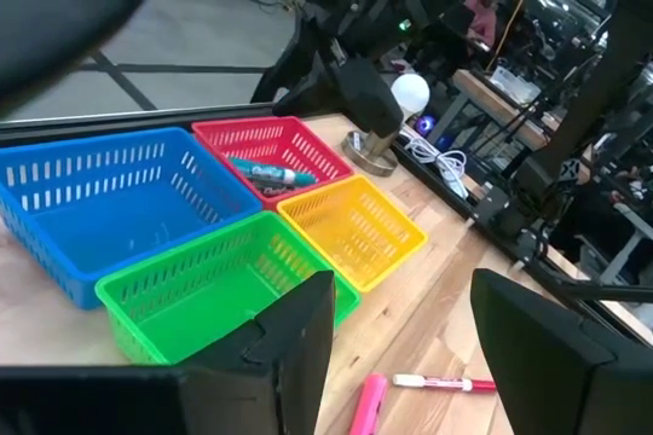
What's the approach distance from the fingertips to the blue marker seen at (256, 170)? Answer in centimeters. 32.7 cm
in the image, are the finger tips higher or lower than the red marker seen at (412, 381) Higher
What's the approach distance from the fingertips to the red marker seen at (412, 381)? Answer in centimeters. 18.7 cm
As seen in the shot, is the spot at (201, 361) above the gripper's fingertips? No
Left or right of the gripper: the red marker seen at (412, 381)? Right
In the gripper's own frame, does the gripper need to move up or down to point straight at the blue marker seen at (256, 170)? Down
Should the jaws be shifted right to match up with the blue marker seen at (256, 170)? No
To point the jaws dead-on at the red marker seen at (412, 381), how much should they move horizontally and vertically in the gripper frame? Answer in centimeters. 2.7 cm right, 20.2 cm down
